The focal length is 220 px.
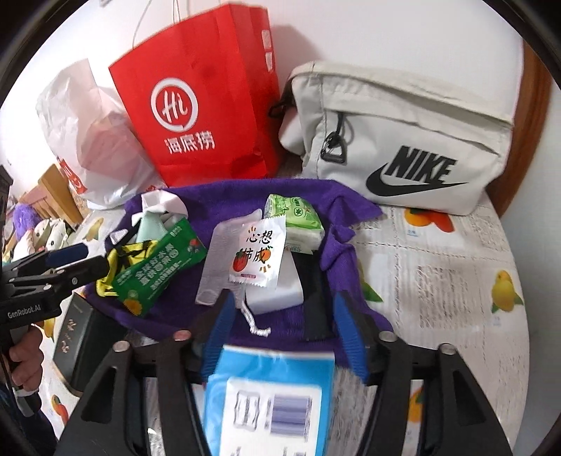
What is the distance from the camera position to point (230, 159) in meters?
0.29

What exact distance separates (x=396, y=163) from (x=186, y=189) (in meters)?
0.29

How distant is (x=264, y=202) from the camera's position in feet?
0.95

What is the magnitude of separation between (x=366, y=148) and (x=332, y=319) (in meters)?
0.19

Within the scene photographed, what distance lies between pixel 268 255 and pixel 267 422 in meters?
0.13

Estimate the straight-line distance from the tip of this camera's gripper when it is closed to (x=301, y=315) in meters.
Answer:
0.08

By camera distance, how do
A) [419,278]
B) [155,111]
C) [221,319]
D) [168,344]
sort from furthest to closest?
[155,111], [419,278], [221,319], [168,344]

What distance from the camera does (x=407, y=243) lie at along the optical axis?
240 mm

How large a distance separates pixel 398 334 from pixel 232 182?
27.5 centimetres

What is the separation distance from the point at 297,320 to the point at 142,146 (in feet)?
1.35

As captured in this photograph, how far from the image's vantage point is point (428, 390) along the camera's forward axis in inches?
2.05

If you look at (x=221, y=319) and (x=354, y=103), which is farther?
(x=354, y=103)

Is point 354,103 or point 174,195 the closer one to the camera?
point 354,103

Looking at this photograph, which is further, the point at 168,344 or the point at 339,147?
the point at 339,147

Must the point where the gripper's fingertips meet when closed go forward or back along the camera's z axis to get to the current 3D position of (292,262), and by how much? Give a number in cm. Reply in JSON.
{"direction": "forward", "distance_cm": 7.3}

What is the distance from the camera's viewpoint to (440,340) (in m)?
0.16

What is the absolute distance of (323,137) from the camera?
0.797 feet

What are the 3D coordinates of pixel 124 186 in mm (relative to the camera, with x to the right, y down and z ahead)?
(-306, -100, 322)

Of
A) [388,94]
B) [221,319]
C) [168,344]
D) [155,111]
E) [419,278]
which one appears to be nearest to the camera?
[168,344]

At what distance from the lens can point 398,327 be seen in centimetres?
18.3

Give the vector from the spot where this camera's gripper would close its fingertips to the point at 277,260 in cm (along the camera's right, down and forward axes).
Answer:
(-0.7, -1.9, 4.8)

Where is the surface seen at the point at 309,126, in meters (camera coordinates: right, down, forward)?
(0.031, -0.141, 0.245)

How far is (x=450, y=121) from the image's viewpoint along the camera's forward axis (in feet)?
0.57

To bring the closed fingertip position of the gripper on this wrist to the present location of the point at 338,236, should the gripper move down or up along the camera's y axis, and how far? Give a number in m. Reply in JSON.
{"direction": "up", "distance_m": 0.038}

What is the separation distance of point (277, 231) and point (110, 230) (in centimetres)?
36.7

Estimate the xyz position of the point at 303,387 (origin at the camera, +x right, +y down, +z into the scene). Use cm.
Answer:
(1.2, 9.8, 11.7)

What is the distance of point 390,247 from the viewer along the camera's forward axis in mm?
240
